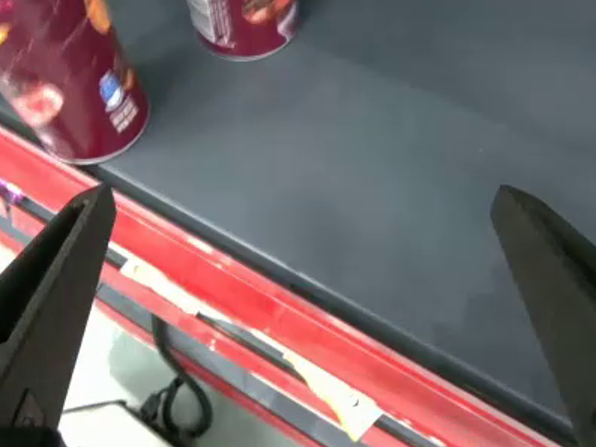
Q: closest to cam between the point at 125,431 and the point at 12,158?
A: The point at 12,158.
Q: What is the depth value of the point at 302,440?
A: 974 mm.
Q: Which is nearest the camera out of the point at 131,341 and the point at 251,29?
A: The point at 251,29.
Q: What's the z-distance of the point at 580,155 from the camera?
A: 266 mm.
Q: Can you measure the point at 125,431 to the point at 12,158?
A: 946 mm.
